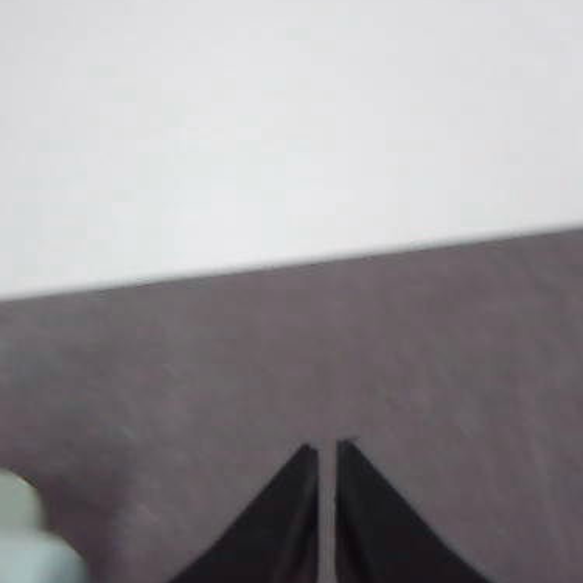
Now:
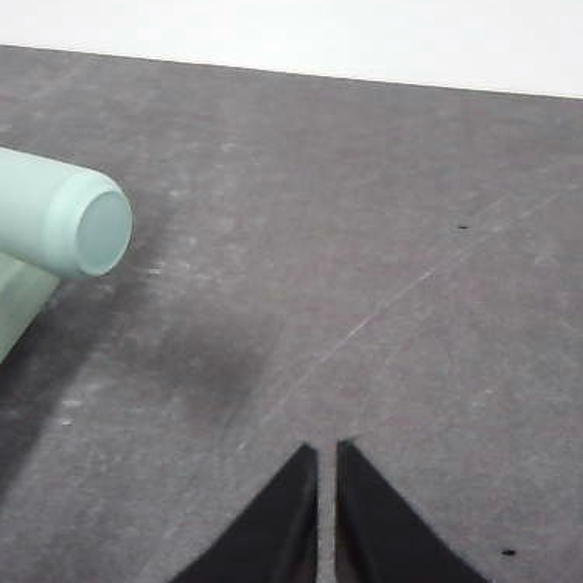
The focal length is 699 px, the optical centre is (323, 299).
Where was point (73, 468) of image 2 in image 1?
out of view
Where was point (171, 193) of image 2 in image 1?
[130, 436]
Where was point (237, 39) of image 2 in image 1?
[167, 254]
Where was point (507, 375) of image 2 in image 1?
hidden
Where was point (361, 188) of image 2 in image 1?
[300, 387]
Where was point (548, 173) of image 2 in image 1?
[463, 329]
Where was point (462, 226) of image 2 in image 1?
[395, 407]
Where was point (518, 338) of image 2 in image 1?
[458, 521]
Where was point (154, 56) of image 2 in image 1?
[96, 284]
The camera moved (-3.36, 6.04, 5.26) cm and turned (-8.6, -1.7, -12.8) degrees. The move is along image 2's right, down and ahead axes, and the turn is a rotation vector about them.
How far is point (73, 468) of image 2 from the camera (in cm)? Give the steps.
In image 1: out of view, so can't triangulate
Estimated depth ≈ 26.2 cm
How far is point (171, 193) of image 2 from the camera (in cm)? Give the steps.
In image 1: (130, 436)
Lens distortion: small
Corrected for the turn = (130, 436) rotated by (8.6, 1.7, 12.8) degrees = (141, 287)
Parallax in y = 287 - 193 = 94 px
Pixels from centre = 287 - 299 = -12 px
Depth = (focal length × move down - pixels from centre × move ahead) / parallax = (699 × 6.04 - (-12) × 5.26) / 94 = (4221.96 - (-63.12)) / 94 = 4285.08 / 94 = 45.6 cm
